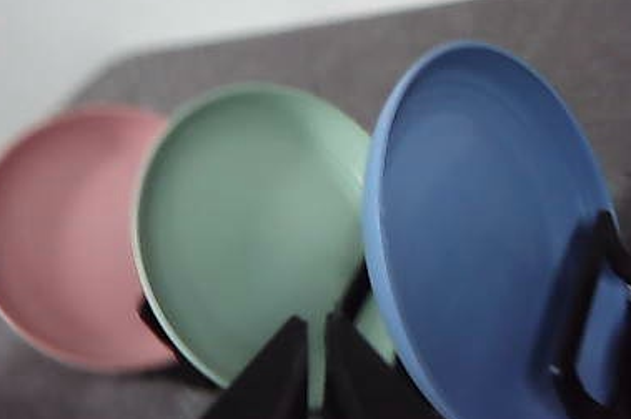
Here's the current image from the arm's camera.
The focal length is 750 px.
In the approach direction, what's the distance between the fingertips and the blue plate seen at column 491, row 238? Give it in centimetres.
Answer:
Roughly 23.8 centimetres ahead of the tips.
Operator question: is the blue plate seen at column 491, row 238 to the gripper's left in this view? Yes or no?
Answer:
no
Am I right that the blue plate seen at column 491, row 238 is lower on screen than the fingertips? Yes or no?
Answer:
No.
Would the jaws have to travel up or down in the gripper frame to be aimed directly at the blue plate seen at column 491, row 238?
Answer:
It's down.
